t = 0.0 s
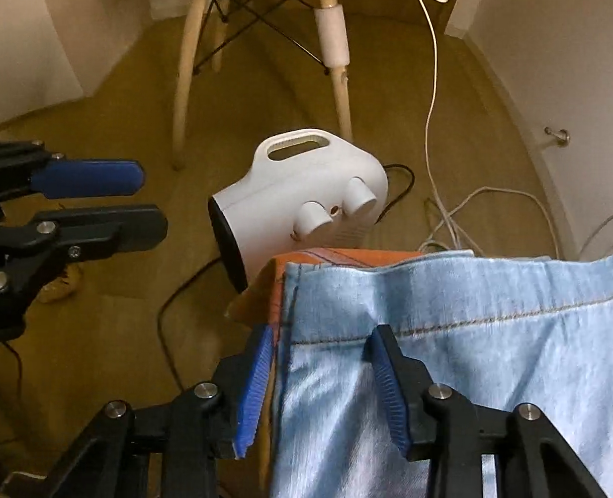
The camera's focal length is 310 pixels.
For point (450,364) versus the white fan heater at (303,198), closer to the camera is point (450,364).
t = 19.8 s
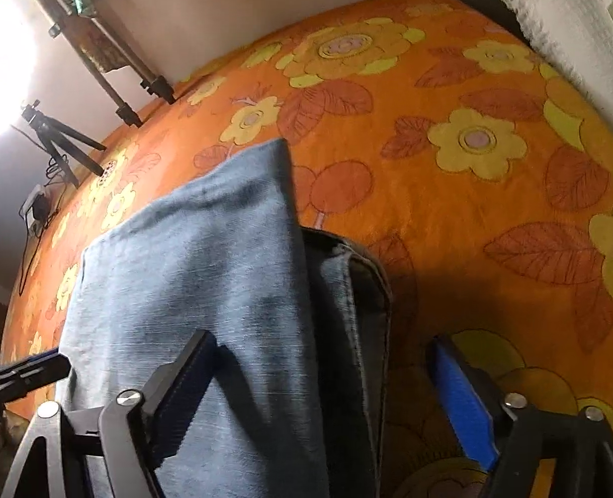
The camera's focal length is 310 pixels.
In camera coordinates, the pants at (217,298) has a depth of 11.4 centimetres.
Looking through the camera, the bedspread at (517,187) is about 13.7 centimetres away.
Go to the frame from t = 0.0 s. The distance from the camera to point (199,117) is 62.7 centimetres.
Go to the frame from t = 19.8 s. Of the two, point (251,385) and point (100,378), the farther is point (100,378).
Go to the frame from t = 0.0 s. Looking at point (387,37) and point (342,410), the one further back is point (387,37).
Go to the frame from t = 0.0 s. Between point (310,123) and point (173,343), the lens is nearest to point (173,343).
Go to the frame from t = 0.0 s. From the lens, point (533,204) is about 56.9 centimetres away.
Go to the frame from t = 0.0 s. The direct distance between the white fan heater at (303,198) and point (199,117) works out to 47.5 centimetres.
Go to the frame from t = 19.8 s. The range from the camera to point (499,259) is 12.6 centimetres.
